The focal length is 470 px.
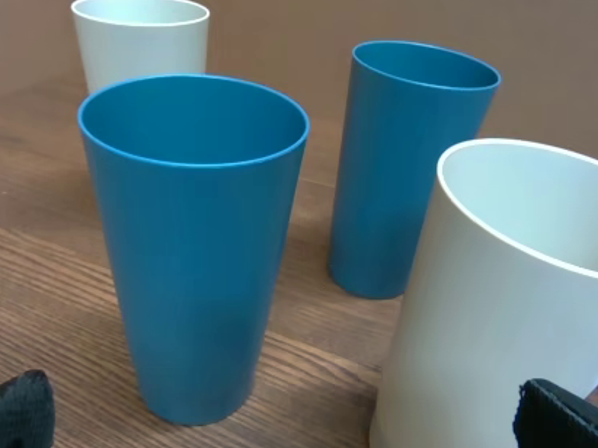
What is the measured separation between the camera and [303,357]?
0.994ft

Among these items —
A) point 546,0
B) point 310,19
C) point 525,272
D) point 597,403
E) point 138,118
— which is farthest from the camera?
point 310,19

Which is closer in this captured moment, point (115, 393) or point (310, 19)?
point (115, 393)

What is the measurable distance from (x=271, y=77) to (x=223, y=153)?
418 millimetres

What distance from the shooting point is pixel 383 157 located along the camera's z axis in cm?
29.0

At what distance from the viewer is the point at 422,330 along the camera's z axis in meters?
0.183

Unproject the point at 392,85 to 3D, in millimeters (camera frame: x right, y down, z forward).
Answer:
(52, -77, 264)

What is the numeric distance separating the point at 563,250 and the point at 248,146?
152 mm

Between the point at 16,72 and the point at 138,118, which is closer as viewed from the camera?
the point at 138,118

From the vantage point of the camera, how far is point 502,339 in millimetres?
156

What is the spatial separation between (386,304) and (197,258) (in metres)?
0.209

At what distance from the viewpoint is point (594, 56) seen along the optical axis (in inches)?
19.16

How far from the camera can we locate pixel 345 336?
1.058 feet

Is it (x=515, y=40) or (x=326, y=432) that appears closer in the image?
(x=326, y=432)

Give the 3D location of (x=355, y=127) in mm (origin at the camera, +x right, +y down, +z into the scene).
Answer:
(36, -61, 299)

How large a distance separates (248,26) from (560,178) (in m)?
0.494

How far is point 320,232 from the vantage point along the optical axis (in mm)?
418

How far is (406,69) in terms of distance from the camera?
0.324 metres

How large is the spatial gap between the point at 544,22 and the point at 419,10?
0.419 feet

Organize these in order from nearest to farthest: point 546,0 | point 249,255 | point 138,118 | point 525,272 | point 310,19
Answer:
point 525,272 < point 249,255 < point 138,118 < point 546,0 < point 310,19

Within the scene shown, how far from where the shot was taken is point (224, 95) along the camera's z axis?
0.741 feet

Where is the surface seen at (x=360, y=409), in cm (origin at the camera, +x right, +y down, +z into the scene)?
(3.6, 10.9, 27.7)

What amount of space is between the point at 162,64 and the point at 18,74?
1.209 feet
